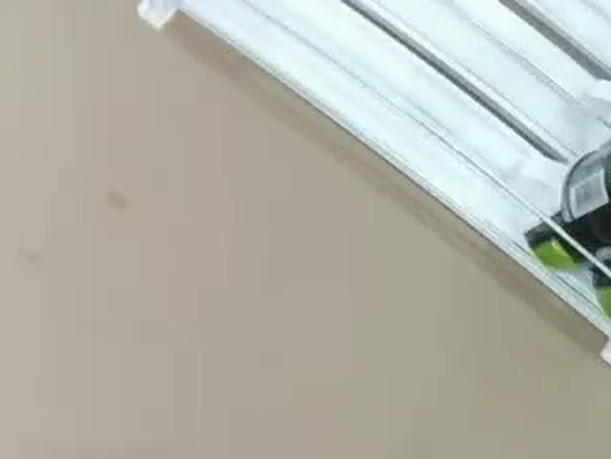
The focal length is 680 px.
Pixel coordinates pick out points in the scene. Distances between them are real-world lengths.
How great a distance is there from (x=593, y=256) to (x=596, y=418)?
0.415 feet

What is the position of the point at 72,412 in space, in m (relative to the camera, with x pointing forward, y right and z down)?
(0.355, -0.132, 0.097)

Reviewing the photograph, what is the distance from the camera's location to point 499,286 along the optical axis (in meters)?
0.395

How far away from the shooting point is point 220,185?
390mm

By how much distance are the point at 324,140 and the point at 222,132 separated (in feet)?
0.196

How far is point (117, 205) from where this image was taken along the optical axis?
1.253 feet

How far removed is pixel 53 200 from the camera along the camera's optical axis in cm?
37.9

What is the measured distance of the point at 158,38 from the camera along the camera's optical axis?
0.406 meters

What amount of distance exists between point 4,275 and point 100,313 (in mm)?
63

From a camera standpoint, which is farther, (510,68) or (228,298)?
(510,68)

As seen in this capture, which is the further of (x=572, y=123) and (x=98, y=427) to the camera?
(x=572, y=123)

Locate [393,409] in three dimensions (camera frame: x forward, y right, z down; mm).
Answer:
(373, 49, 101)

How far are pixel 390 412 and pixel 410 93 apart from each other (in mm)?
190

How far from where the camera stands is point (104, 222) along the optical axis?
1.243 feet

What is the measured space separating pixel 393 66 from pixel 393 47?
1.3cm

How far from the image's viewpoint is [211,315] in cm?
37.4

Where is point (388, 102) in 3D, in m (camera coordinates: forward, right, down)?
(0.403, 0.048, -0.077)

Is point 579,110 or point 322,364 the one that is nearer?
point 322,364

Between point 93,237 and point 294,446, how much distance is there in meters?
0.163

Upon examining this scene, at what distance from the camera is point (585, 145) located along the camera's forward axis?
0.408 metres

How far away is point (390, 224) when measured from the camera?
39.5cm
